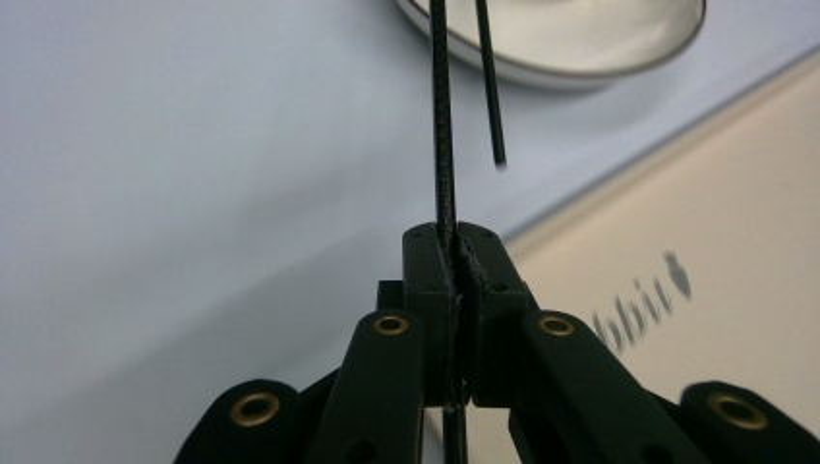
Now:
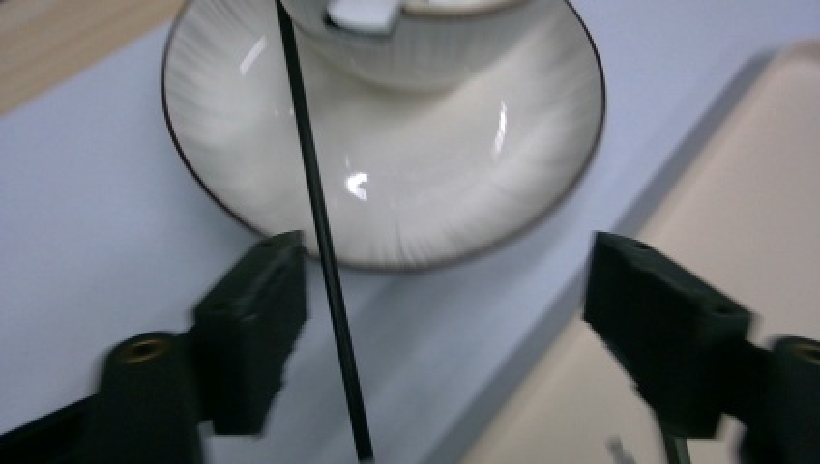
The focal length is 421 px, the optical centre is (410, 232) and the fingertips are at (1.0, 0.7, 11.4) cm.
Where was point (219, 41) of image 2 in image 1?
out of view
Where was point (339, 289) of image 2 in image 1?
[493, 71]
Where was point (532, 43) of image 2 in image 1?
out of view
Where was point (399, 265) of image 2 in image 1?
[535, 63]
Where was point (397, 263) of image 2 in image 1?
[534, 61]
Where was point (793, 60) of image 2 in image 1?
out of view
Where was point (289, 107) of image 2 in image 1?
out of view
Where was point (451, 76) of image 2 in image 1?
out of view
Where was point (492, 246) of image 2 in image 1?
[609, 75]
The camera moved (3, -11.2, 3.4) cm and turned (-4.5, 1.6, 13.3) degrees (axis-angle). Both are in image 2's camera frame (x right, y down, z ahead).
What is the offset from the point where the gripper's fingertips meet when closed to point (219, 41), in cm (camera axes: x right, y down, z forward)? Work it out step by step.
Same point in image 1: out of view, so can't triangulate
Depth ≈ 18.6 cm
Right of the camera = (x - centre x) × depth / focal length = (219 - 410) × 18.6 / 421 = -8.4 cm
Down from the camera = (y - centre y) × depth / focal length = (41 - 232) × 18.6 / 421 = -8.4 cm
From the fingertips = (right, down, depth) - fingertips = (-8.4, -8.4, 18.6) - (1.0, 0.7, 11.4) = (-9.4, -9.1, 7.2) cm
Between the fingers? no
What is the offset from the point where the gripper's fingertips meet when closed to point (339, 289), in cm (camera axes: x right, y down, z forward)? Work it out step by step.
Same point in image 1: (493, 71)
Lens distortion: small
Without the rotation = (493, 71) rotated by (4.5, -1.6, -13.3) degrees = (439, 19)
Disparity in y = 19 - 289 = -270 px
Pixels from centre = 19 - 232 = -213 px
Depth = (focal length × move down - pixels from centre × move ahead) / disparity = (421 × (-11.2) - (-213) × 3.4) / (-270) = (-4715.2 - (-724.2)) / (-270) = -3991 / (-270) = 14.8 cm
Right of the camera = (x - centre x) × depth / focal length = (339 - 410) × 14.8 / 421 = -2.5 cm
Down from the camera = (y - centre y) × depth / focal length = (289 - 232) × 14.8 / 421 = 2.0 cm
From the fingertips = (right, down, depth) - fingertips = (-2.5, 2.0, 14.8) - (1.0, 0.7, 11.4) = (-3.5, 1.3, 3.4) cm
Between the fingers? no
